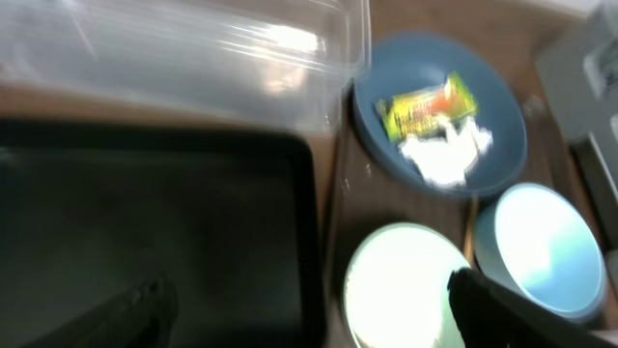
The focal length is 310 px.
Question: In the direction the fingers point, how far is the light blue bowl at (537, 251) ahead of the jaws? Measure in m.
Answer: 0.19

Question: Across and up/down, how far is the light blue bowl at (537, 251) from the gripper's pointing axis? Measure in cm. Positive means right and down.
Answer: 24, 15

